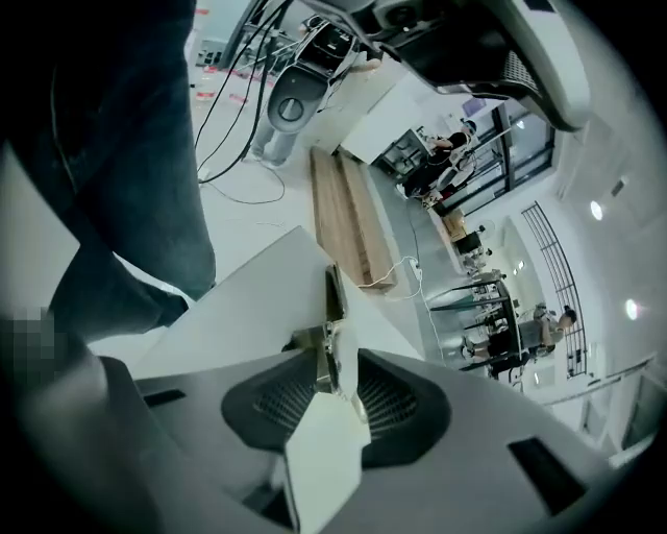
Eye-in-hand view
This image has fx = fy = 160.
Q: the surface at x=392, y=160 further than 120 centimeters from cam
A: yes
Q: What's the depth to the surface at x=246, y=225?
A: 88.8 centimeters
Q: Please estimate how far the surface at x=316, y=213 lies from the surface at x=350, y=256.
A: 46.3 centimeters
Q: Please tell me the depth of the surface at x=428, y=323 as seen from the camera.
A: 138.2 centimeters
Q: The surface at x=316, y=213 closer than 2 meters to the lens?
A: yes
